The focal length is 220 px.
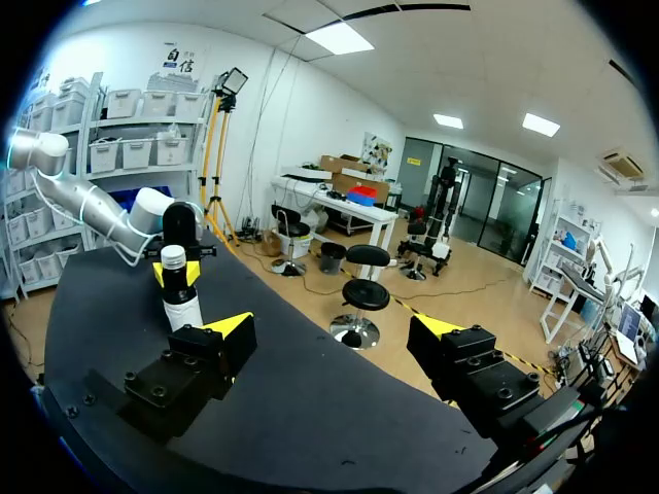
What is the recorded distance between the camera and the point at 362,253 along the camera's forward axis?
55.94 inches

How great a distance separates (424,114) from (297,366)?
4458 millimetres

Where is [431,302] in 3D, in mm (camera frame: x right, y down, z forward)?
(968, 557, 1971)

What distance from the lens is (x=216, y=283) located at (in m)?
0.52

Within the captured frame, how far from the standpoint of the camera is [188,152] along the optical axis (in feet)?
5.30

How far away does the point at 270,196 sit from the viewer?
8.814ft

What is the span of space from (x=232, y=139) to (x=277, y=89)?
0.87m

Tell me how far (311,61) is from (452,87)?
1.94 meters

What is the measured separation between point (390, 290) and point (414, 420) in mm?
1886

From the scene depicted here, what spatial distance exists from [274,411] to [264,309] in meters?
0.26

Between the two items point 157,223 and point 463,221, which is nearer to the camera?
point 157,223

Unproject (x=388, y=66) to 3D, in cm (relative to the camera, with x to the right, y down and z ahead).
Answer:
(68.5, -230.1, 200.2)

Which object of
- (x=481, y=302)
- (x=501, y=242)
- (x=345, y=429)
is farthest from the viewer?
(x=501, y=242)

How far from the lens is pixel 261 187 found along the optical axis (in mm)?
2535

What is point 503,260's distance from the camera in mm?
3560

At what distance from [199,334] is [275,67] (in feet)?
9.71

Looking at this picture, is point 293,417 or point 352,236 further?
point 352,236

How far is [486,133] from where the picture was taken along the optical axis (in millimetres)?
2946

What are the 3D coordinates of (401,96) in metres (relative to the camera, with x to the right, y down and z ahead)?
(1.092, -2.487, 2.850)

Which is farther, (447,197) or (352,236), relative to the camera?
(352,236)

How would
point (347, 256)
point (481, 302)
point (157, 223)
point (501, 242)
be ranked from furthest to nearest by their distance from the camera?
1. point (501, 242)
2. point (481, 302)
3. point (347, 256)
4. point (157, 223)

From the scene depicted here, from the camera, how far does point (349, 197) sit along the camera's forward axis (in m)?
2.12

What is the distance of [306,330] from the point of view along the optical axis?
1.440 ft
